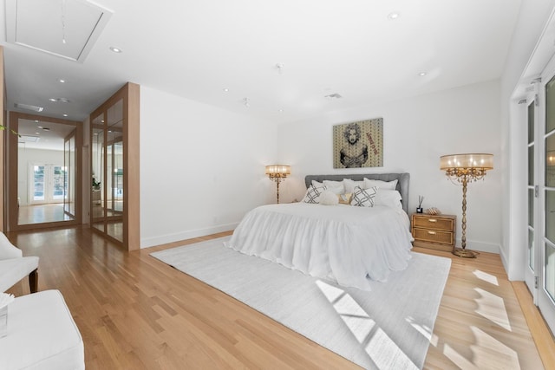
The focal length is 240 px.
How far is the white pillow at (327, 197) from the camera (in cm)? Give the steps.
Edges: (318, 198), (339, 198)
Real size ≈ 35.3 cm
Size in pixels = 339 - 318 = 21 px
Distance from the camera = focal length · real size / size in pixels = 240 · 35.3 / 21 = 403.4 cm
